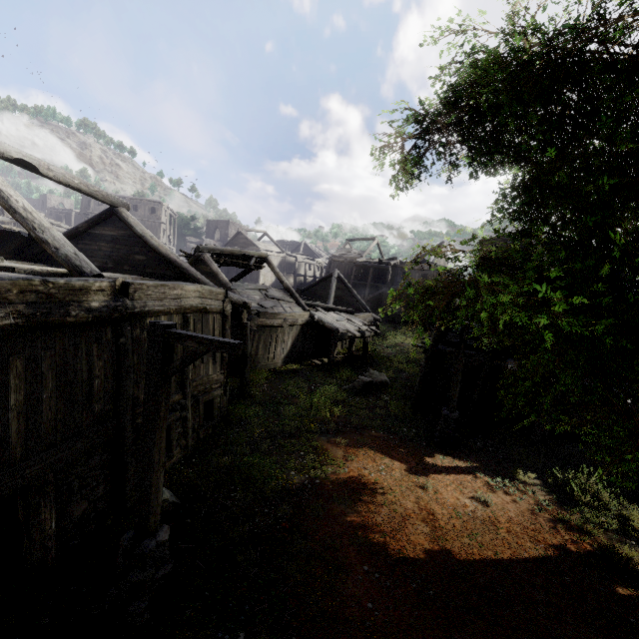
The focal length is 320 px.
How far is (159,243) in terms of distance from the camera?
1141 cm

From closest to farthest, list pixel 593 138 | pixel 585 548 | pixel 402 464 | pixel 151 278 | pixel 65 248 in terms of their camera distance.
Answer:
pixel 593 138 → pixel 65 248 → pixel 585 548 → pixel 402 464 → pixel 151 278

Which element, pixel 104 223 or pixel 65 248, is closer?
pixel 65 248

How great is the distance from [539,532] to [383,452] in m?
4.56

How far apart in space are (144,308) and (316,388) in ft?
31.8

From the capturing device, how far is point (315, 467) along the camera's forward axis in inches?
384

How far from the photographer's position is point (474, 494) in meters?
9.40

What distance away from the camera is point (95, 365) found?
6.22 m

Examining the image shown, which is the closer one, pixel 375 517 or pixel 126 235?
pixel 375 517

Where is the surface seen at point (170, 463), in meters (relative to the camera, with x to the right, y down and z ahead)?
(-4.08, 3.94, 8.73)

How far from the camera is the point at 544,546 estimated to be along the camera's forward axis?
25.3 ft

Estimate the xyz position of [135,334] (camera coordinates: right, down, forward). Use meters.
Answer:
(-4.17, 0.35, 7.23)

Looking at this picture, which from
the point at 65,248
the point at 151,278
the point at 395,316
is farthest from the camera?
the point at 395,316

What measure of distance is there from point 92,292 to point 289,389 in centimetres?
1043

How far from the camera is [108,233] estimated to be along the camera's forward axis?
38.8 feet

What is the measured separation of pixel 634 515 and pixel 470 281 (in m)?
9.93

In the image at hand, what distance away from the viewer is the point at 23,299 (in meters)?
4.86

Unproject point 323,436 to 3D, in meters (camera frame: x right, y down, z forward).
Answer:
(0.16, 4.28, 11.65)

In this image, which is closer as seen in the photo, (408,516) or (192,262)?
(408,516)

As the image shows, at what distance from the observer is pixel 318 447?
35.1ft

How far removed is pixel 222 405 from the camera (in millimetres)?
11805

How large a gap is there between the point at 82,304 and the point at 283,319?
12907mm

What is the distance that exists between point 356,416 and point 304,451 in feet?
12.3
